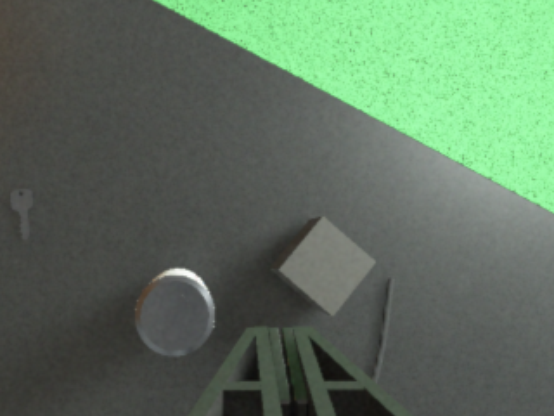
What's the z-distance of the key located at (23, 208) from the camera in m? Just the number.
0.527

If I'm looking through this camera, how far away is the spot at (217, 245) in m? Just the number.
0.554

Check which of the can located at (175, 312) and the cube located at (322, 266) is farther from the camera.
cube

